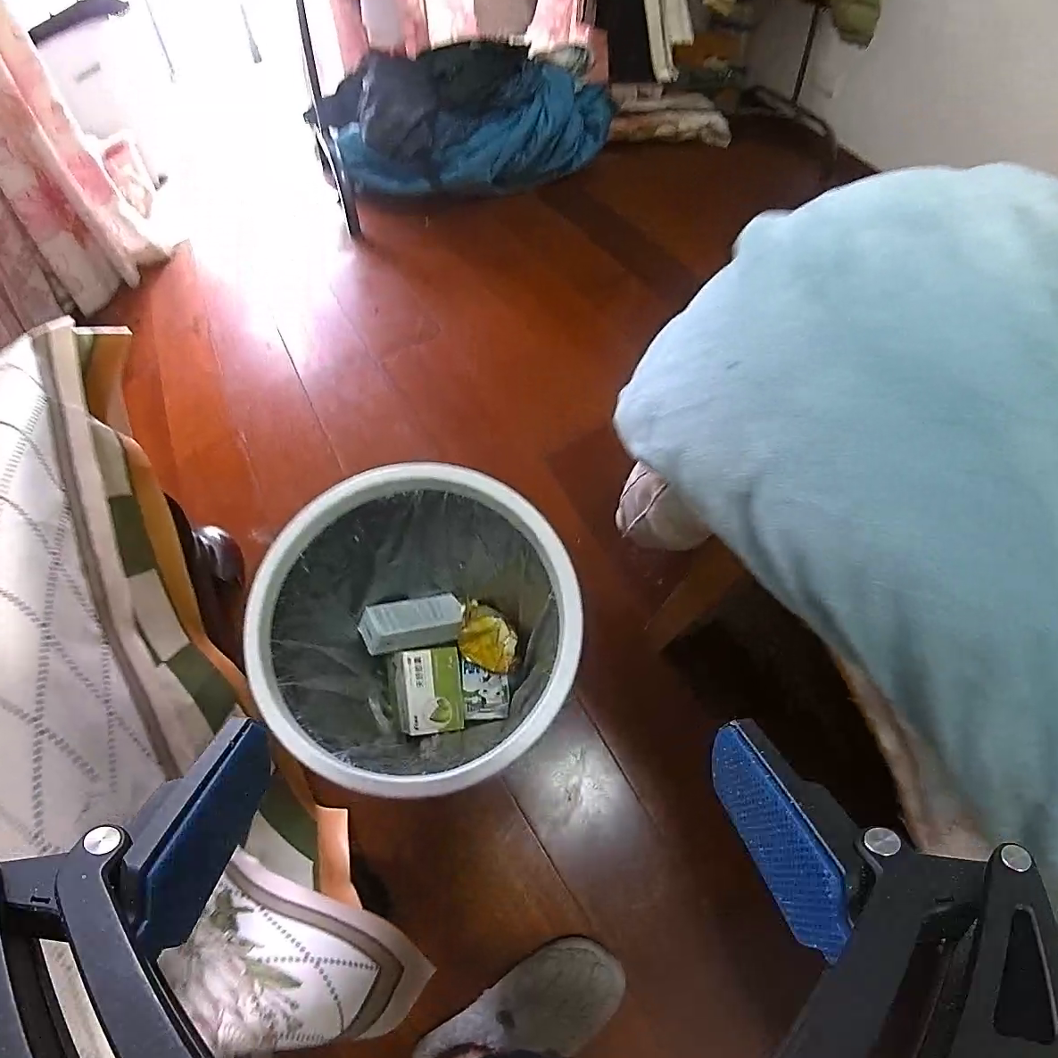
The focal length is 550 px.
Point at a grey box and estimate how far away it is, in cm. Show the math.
Pixel: (409, 622)
Edges: (360, 633), (463, 615)
Span in the image = sqrt((463 - 360)^2 + (633 - 615)^2) = 105 px
Physical span: about 10.8 cm
Distance = focal length * physical span / span in the image = 550 * 10.8 / 105 = 56.6 cm
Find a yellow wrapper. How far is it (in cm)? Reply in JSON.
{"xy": [489, 634], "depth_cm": 54.3}
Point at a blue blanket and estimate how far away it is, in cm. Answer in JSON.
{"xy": [940, 496], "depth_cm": 13.1}
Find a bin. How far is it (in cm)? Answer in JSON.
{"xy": [281, 586], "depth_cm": 40.7}
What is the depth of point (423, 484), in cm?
42.3
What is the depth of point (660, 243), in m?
0.901
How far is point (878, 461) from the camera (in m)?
0.148
